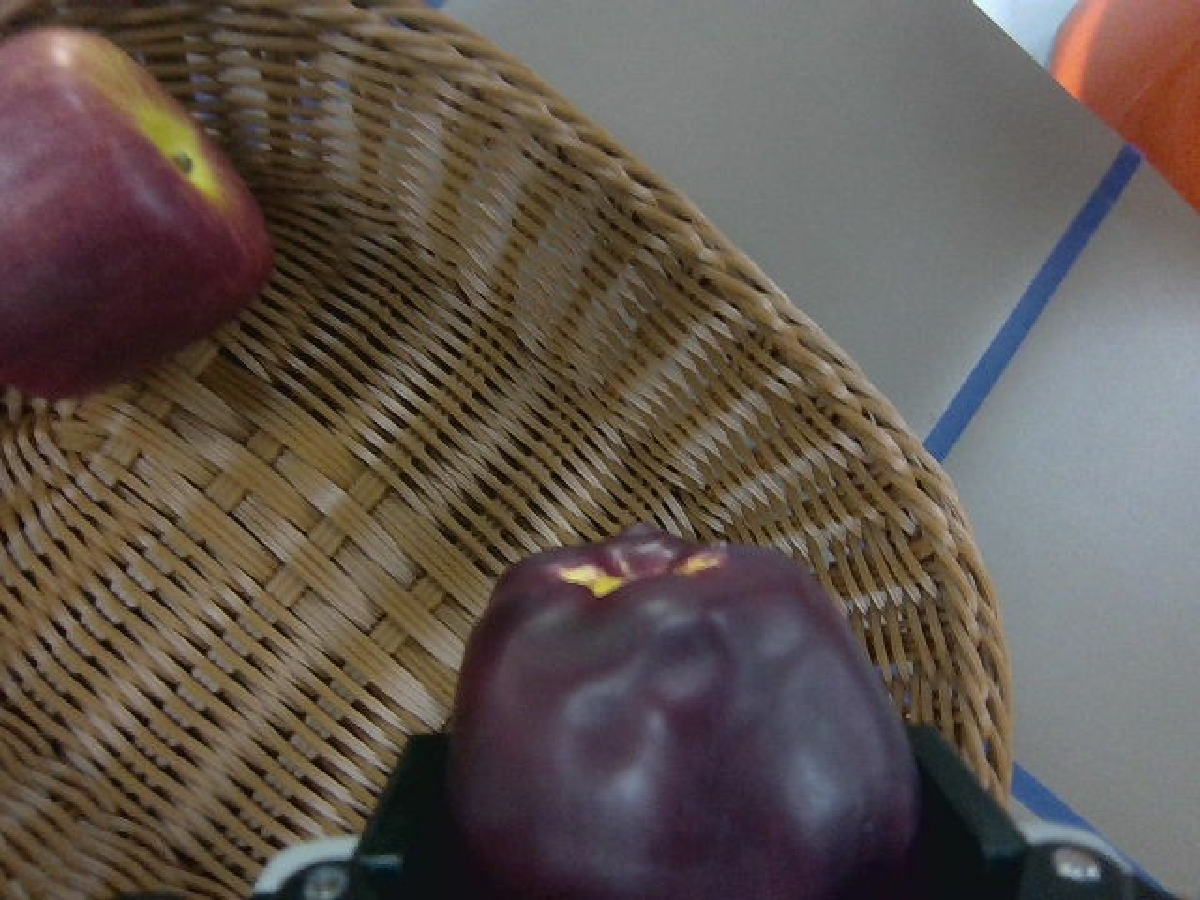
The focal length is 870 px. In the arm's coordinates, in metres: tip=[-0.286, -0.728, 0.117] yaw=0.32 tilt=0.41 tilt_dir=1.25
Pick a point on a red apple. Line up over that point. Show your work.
Red apple: pixel (135, 242)
Going straight down, the gripper lands at: (668, 763)
Offset right in the picture ≈ -0.104 m
Offset up in the picture ≈ 0.105 m
Picture right, in the arm's axes = (cos(yaw), sin(yaw)) = (cos(0.32), sin(0.32)) = (0.949, 0.315)
Picture up, in the arm's axes = (-sin(yaw), cos(yaw)) = (-0.315, 0.949)
Move = offset right · picture right + offset up · picture up = -0.104 · (0.949, 0.315) + 0.105 · (-0.315, 0.949) = (-0.132, 0.067) m
Target = tip + move = (-0.286, -0.728) + (-0.132, 0.067) = (-0.418, -0.661) m
Distance to move = √((-0.132)² + 0.067²) = 0.148 m
Lined up before the move (within 0.02 m)? 0.148 ≥ 0.02, so no
